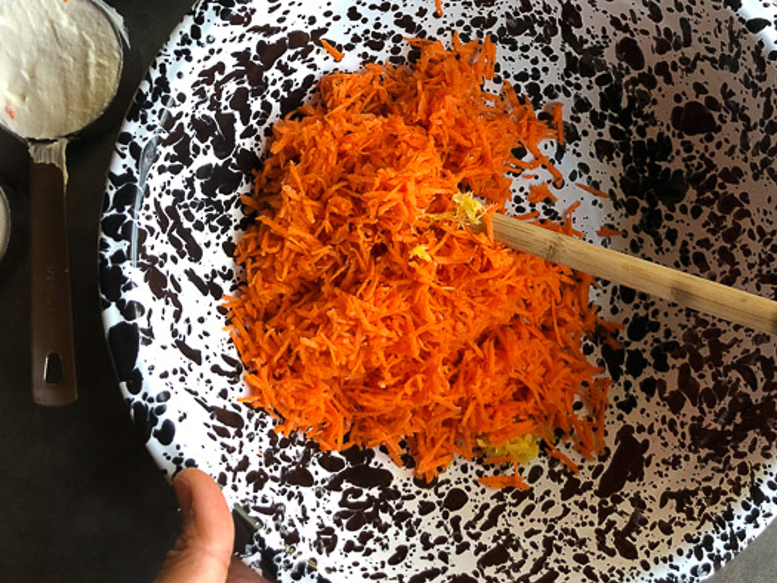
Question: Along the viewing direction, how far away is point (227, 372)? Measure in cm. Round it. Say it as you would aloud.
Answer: Fifty-four centimetres.

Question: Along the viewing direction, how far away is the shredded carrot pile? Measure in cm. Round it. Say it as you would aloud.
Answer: Fifty-two centimetres.

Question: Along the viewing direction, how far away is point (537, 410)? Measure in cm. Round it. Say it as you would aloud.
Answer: Fifty-five centimetres.

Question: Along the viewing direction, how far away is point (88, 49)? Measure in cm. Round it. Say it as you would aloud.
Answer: Fifty-nine centimetres.

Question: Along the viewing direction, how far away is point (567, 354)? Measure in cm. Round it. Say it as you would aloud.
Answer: Fifty-six centimetres.

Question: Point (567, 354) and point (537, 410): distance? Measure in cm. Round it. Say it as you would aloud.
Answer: Three centimetres.

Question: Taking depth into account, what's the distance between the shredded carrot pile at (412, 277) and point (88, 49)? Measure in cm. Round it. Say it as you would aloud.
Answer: Nineteen centimetres.

